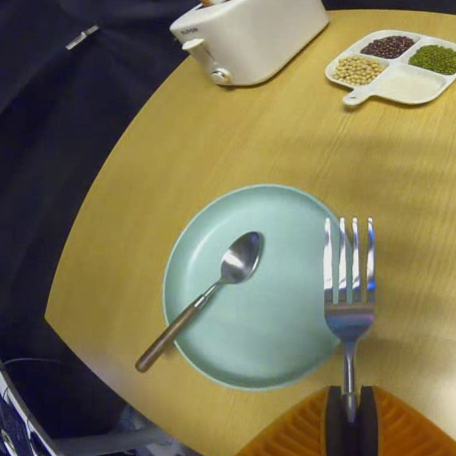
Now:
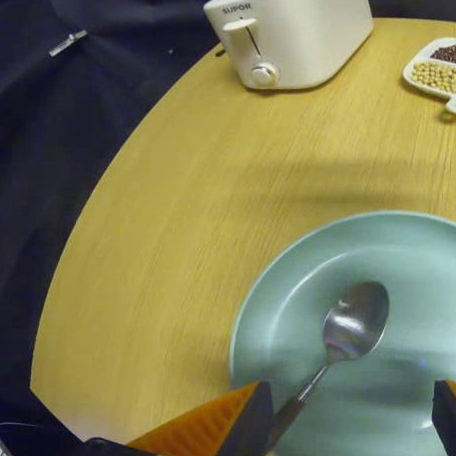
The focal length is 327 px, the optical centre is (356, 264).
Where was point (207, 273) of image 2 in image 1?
[166, 227]
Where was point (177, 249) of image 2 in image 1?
[151, 211]
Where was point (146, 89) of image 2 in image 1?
[154, 71]
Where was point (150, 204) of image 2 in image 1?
[139, 177]
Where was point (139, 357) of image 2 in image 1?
[120, 285]
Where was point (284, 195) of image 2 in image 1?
[220, 172]
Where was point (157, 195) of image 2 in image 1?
[144, 170]
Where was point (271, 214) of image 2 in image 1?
[210, 186]
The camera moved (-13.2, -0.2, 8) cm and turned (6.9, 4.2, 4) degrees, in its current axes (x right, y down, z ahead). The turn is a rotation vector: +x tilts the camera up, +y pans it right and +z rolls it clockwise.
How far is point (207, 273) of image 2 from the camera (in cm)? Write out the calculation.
In image 1: (166, 227)
Lens distortion: too large to triangulate
Depth ≈ 24.9 cm
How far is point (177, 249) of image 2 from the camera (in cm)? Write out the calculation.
In image 1: (151, 211)
Lens distortion: too large to triangulate
Depth ≈ 26.4 cm
